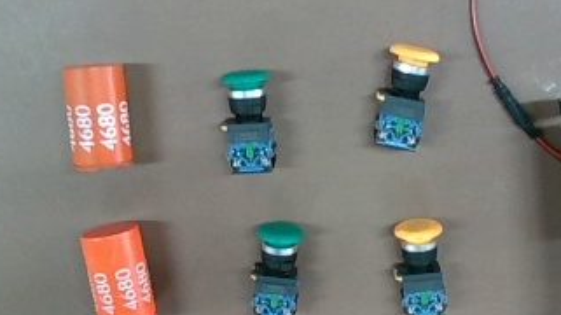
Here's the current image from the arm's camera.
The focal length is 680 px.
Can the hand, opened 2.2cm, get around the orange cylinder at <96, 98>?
no

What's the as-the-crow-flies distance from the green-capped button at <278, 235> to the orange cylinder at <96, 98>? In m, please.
about 0.174m

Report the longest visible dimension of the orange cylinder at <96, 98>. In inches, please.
about 3.0in

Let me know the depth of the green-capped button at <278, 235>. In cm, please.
about 54.2cm

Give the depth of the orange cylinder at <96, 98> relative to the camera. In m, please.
about 0.509m

